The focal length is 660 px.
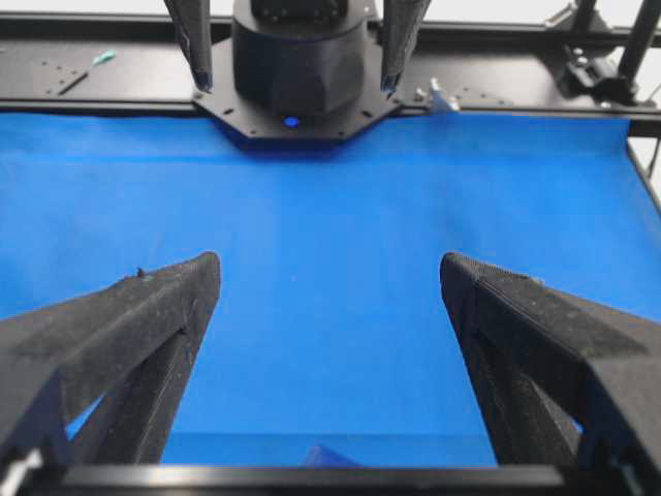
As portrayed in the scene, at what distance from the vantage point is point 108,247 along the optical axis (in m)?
0.510

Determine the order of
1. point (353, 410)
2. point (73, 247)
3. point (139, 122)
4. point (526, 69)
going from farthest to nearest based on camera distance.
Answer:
1. point (526, 69)
2. point (139, 122)
3. point (73, 247)
4. point (353, 410)

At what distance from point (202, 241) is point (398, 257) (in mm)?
154

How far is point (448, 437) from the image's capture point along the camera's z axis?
0.406 m

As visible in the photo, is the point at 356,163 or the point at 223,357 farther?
the point at 356,163

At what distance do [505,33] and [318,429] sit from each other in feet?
1.745

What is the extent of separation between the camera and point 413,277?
498 mm

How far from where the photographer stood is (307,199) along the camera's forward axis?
55.3cm

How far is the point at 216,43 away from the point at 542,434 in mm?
690

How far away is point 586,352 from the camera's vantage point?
0.305 feet

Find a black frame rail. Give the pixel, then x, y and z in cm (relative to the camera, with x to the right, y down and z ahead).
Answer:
[103, 78], at (-22.2, -17.1, 67.7)

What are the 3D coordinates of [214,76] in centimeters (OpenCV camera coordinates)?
(-10.1, -16.0, 63.1)

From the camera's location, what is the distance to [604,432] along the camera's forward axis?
87 millimetres

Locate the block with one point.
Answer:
[327, 456]

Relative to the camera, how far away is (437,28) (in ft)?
2.428

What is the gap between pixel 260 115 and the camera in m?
0.592

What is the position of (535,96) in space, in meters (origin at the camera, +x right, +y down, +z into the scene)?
(0.223, -0.152, 0.678)

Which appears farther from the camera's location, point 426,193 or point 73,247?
point 426,193

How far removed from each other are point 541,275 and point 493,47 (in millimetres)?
346
